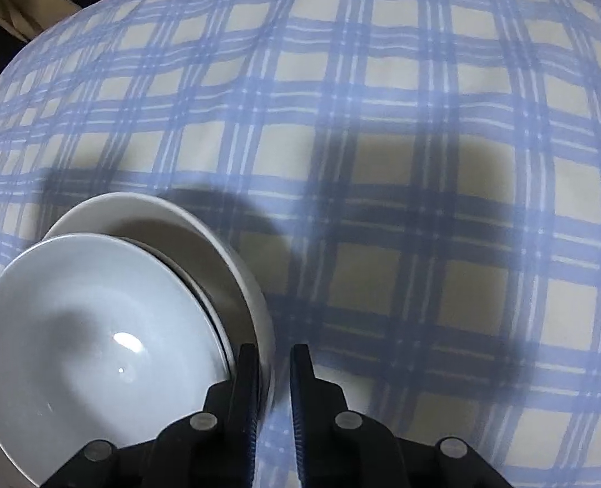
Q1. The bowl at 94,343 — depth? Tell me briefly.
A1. Estimated at 13.1 cm.

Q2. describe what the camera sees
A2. A dark two-fingered gripper is next to nested white bowls on a blue and cream checked tablecloth.

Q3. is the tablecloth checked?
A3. Yes, the tablecloth has a checked pattern.

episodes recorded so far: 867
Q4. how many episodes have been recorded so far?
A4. 867 episodes

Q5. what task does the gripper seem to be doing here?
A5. Stacking or unstacking bowls

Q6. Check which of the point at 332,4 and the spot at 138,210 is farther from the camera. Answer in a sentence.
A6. The farther one is the point at 332,4.

